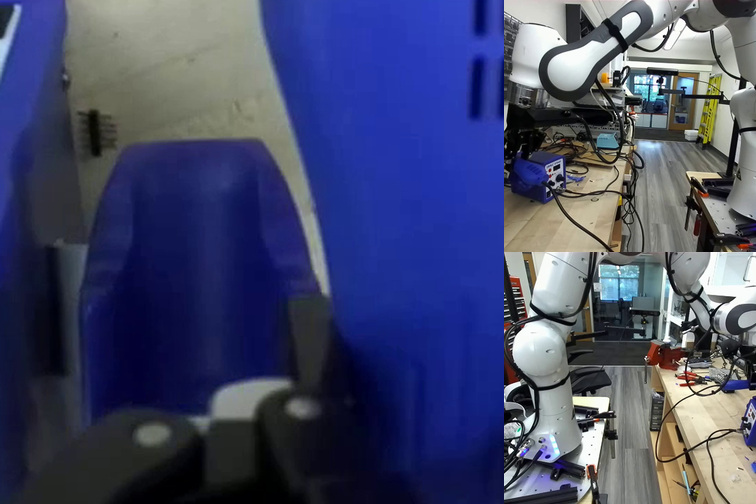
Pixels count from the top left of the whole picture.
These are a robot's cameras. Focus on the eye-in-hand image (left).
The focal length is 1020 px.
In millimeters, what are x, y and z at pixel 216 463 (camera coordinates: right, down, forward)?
(-4, 26, 123)

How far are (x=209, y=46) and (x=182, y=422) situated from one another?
0.191m

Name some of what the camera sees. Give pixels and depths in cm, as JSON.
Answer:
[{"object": "holder", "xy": [194, 273], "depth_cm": 22.0}, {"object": "blue handle", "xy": [468, 205], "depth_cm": 13.0}]

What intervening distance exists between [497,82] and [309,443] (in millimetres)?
49

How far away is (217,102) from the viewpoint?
1.002 ft

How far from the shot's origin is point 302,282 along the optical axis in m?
0.205

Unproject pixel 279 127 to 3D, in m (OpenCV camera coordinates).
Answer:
(0.008, -0.038, 0.312)

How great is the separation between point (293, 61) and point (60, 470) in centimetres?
5.8

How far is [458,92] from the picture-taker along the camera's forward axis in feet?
0.404

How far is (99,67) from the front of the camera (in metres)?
0.297

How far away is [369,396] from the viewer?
0.473ft

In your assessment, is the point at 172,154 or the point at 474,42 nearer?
the point at 474,42

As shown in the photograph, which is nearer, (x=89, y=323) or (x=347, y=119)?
(x=347, y=119)

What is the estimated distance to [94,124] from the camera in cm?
30.5

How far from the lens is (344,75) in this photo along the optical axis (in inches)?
4.97

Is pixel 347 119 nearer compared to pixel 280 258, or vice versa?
pixel 347 119

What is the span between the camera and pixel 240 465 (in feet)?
0.402

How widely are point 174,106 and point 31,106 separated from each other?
9.6 cm
